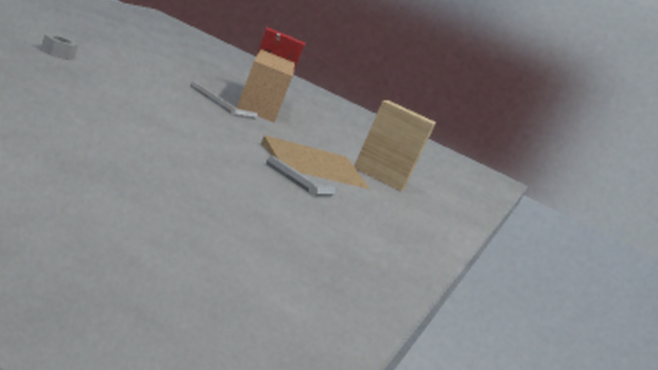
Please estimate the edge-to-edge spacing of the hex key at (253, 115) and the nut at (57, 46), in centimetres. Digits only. 11.9
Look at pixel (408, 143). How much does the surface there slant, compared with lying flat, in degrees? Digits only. 90
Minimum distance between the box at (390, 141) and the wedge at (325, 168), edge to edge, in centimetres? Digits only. 1.1
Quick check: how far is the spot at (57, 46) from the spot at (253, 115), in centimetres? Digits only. 18.6
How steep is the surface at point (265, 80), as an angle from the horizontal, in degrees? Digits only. 90
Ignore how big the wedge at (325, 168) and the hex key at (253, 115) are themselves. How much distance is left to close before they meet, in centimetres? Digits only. 6.9
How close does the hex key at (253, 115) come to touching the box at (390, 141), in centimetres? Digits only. 10.7
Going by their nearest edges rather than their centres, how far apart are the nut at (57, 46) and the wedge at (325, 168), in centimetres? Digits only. 18.4
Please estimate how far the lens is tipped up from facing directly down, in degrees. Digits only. 75
